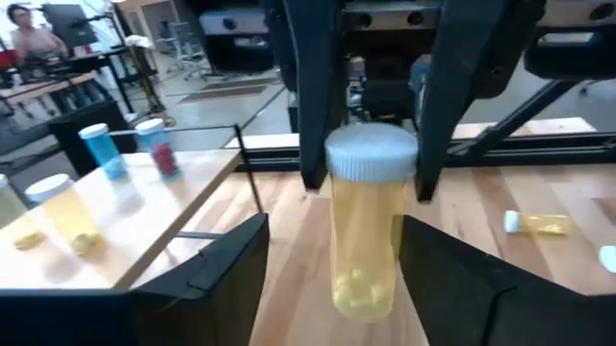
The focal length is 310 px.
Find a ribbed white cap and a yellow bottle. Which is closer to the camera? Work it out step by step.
Ribbed white cap: at (92, 131), depth ≈ 34.2 cm
Yellow bottle: at (52, 191), depth ≈ 22.5 cm
Comparison: 22.5 < 34.2
Answer: yellow bottle
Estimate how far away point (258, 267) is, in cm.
8.8
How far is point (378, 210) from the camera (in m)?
0.10
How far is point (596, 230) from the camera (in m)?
0.36
